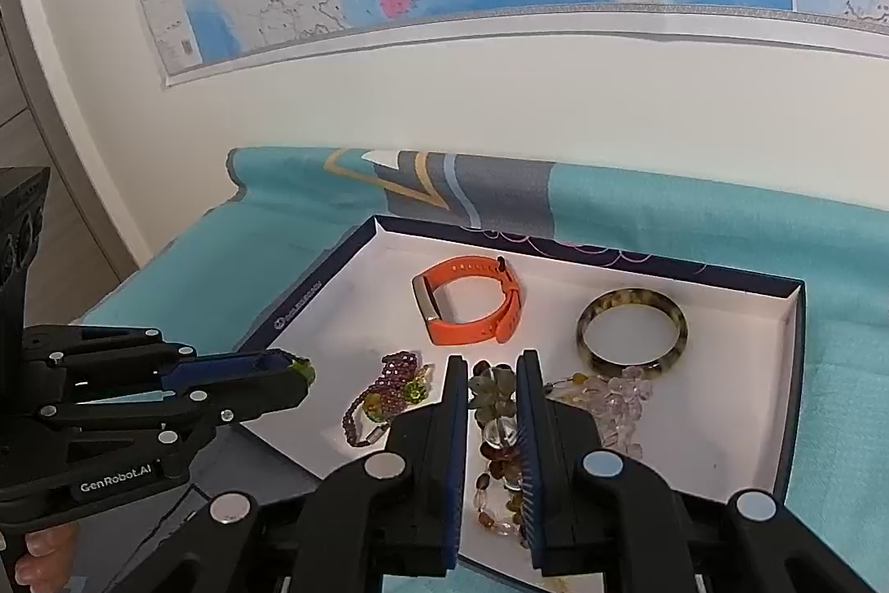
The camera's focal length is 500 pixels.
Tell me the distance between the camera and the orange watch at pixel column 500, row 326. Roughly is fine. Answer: 0.28 m
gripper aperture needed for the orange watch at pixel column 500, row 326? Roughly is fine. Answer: 0.06 m
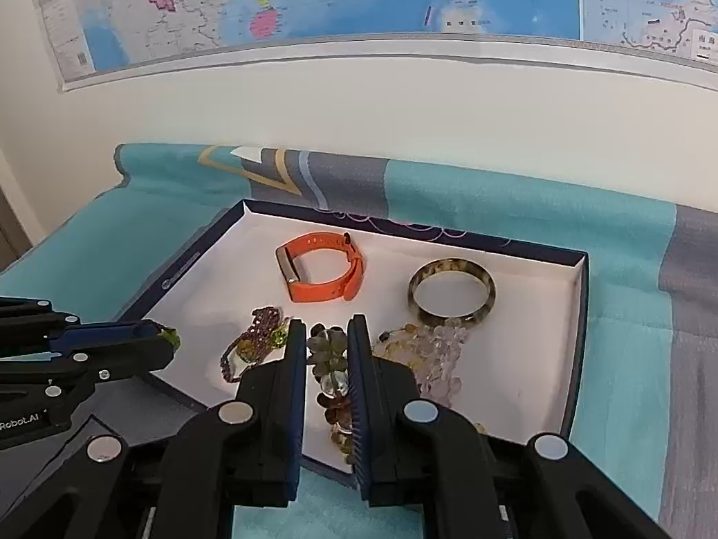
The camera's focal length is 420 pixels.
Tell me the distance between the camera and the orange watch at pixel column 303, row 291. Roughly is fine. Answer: 0.30 m
